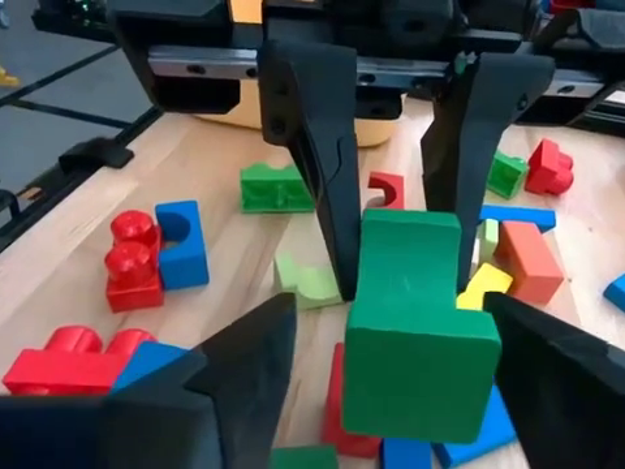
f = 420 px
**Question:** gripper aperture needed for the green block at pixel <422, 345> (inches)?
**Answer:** I'd put it at 1.2 inches.

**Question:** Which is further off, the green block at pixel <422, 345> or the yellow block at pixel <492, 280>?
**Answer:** The yellow block, it's more distant.

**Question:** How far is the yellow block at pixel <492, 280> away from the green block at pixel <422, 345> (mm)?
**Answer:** Roughly 244 millimetres in a straight line.

